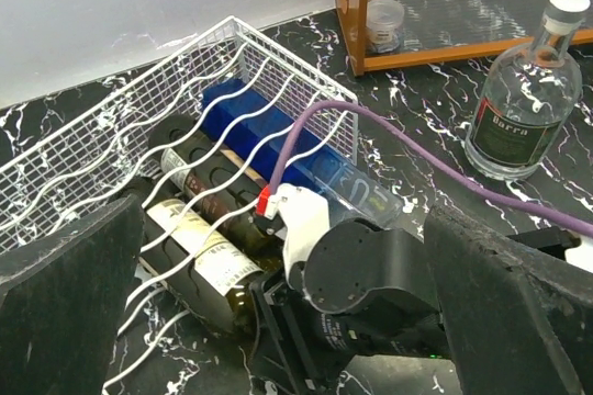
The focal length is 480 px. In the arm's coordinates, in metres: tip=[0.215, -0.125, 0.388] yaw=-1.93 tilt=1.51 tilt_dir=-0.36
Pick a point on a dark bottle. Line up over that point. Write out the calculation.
Dark bottle: pixel (208, 285)
Spot straight below the gripper: (308, 378)
Gap right in the picture ≈ -0.091 m
Gap up in the picture ≈ 0.082 m
Picture right, in the arm's axes = (cos(yaw), sin(yaw)) = (cos(-1.93), sin(-1.93)) = (-0.352, -0.936)
Picture up, in the arm's axes = (-sin(yaw), cos(yaw)) = (0.936, -0.352)
Move = gap right · picture right + gap up · picture up = -0.091 · (-0.352, -0.936) + 0.082 · (0.936, -0.352) = (0.109, 0.056) m
Target = tip + move = (0.215, -0.125) + (0.109, 0.056) = (0.324, -0.069) m
Distance to move = √(0.109² + 0.056²) = 0.123 m
Lined up before the move (within 0.02 m)? 0.123 ≥ 0.02, so no
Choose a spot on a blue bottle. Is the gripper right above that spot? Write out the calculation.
Blue bottle: pixel (324, 173)
Spot straight below the gripper: (308, 378)
Gap right in the picture ≈ 0.022 m
Gap up in the picture ≈ 0.214 m
Picture right, in the arm's axes = (cos(yaw), sin(yaw)) = (cos(-1.93), sin(-1.93)) = (-0.352, -0.936)
Picture up, in the arm's axes = (-sin(yaw), cos(yaw)) = (0.936, -0.352)
Move = gap right · picture right + gap up · picture up = 0.022 · (-0.352, -0.936) + 0.214 · (0.936, -0.352) = (0.193, -0.096) m
Target = tip + move = (0.215, -0.125) + (0.193, -0.096) = (0.408, -0.221) m
Distance to move = √(0.193² + (-0.096)²) = 0.216 m
Lined up (within 0.02 m)? 0.216 ≥ 0.02, so no
